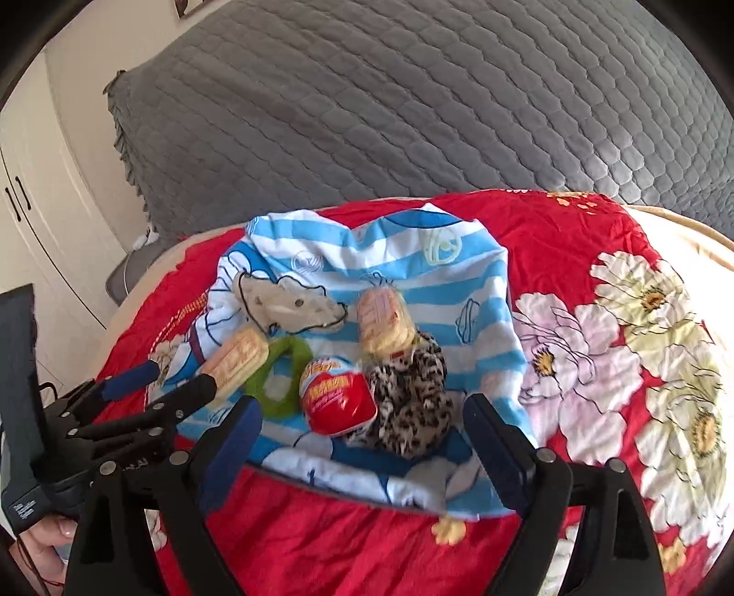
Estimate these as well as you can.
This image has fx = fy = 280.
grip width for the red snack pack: 4.9 centimeters
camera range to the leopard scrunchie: 16.9 centimeters
